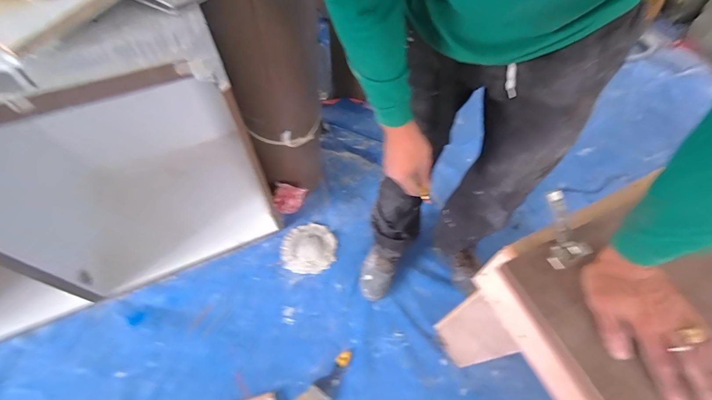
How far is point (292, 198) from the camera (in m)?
1.192
